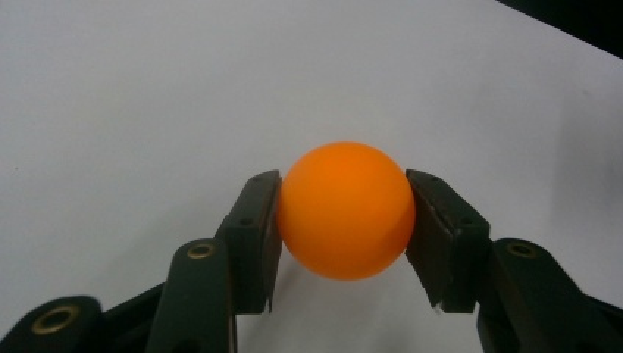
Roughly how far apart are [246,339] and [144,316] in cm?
6.5

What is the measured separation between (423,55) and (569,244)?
0.16m

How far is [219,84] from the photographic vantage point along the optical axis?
7.28 inches

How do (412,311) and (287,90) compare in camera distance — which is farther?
(287,90)

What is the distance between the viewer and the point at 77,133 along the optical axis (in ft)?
0.50

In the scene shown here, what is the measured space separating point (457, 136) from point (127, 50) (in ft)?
0.68

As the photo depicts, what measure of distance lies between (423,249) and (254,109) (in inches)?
5.07

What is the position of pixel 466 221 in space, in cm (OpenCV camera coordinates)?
(3.3, 1.0, 6.8)

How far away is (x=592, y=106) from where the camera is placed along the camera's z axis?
0.25 metres

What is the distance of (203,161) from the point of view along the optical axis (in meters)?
0.16

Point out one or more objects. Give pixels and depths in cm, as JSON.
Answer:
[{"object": "ball", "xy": [346, 211], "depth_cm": 6.9}]

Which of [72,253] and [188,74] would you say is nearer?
[72,253]

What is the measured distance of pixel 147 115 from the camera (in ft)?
0.54

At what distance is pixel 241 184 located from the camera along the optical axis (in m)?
0.15

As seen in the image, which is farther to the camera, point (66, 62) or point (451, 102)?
point (451, 102)

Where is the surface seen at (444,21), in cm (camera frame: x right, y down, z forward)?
(11.4, -13.4, 27.3)

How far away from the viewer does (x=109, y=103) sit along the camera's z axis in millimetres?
163

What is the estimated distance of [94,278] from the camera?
12.0cm
